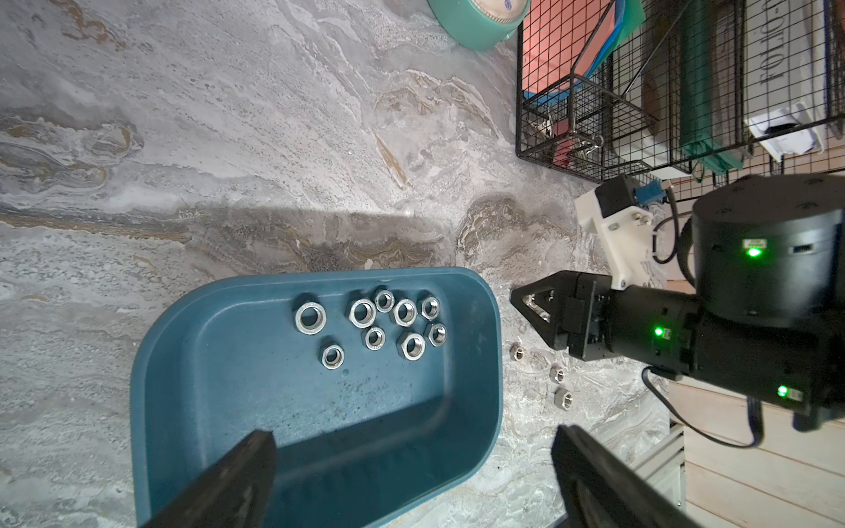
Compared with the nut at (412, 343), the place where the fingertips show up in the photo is lower.
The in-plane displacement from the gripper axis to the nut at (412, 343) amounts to 0.2 cm left and 10.0 cm down.
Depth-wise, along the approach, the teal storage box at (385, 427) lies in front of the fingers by 11.8 cm.
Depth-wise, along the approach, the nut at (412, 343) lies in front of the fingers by 16.2 cm.
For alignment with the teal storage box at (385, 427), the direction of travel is left.
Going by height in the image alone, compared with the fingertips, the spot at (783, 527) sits lower.
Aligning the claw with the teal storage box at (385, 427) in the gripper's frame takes 2.6 cm left and 15.4 cm down.
